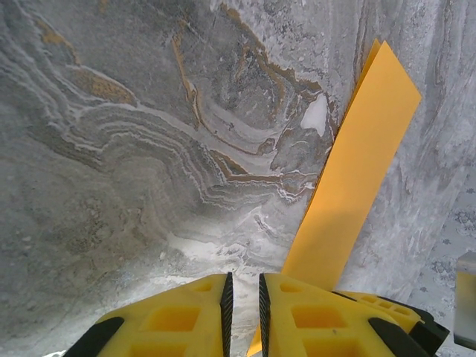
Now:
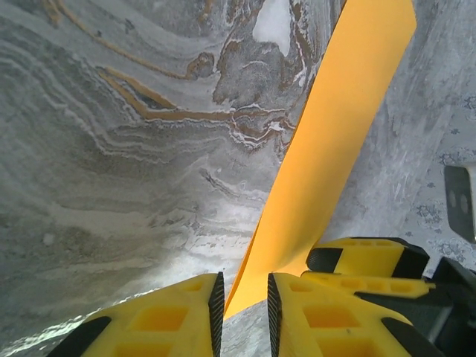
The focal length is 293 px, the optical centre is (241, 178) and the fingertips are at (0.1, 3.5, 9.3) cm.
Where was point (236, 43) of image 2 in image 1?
[289, 130]
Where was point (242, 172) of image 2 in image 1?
[281, 219]
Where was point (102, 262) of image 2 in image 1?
[185, 277]
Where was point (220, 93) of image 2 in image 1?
[275, 163]
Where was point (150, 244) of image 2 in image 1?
[215, 267]
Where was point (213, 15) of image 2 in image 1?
[278, 115]
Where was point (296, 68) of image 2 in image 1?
[328, 143]
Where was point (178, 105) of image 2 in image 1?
[248, 172]
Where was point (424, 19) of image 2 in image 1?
[433, 100]
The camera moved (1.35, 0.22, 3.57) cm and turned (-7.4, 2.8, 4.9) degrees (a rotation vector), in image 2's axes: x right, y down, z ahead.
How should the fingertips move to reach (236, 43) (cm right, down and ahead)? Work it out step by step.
In image 1: (289, 130)
Lens distortion: small
With the camera's turn undone = (289, 130) rotated by (7.4, -2.8, -4.9) degrees = (270, 87)
Shift in y = 87 - 43 = 44 px
Pixels from centre = 87 - 178 = -91 px
Depth = (focal length × move down - pixels from centre × move ahead) / shift = (293 × 0.22 - (-91) × 3.57) / 44 = (64.46 - (-324.87)) / 44 = 389.33 / 44 = 8.8 cm
Right of the camera = (x - centre x) × depth / focal length = (236 - 241) × 8.8 / 293 = -0.2 cm
Down from the camera = (y - centre y) × depth / focal length = (43 - 178) × 8.8 / 293 = -4.1 cm
From the fingertips = (right, down, depth) - fingertips = (-0.2, -4.1, 8.8) - (0.1, 3.5, 9.3) = (-0.3, -7.6, -0.5) cm
If I closed now, would that point be between the fingertips? no
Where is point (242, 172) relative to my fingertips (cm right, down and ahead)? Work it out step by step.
In image 1: (281, 219)
Lens distortion: small
With the camera's turn undone = (281, 219) rotated by (7.4, -2.8, -4.9) degrees = (268, 178)
Shift in x = 268 - 242 = 26 px
Pixels from centre = 268 - 241 = 27 px
Depth = (focal length × move right - pixels from centre × move ahead) / shift = (293 × 1.35 - 27 × 3.57) / 26 = (395.55 - 96.39) / 26 = 299.16 / 26 = 11.5 cm
Right of the camera = (x - centre x) × depth / focal length = (242 - 241) × 11.5 / 293 = 0.0 cm
Down from the camera = (y - centre y) × depth / focal length = (172 - 178) × 11.5 / 293 = -0.2 cm
From the fingertips = (right, down, depth) - fingertips = (0.0, -0.2, 11.5) - (0.1, 3.5, 9.3) = (-0.1, -3.7, 2.2) cm
If I closed now, would that point be between the fingertips? no
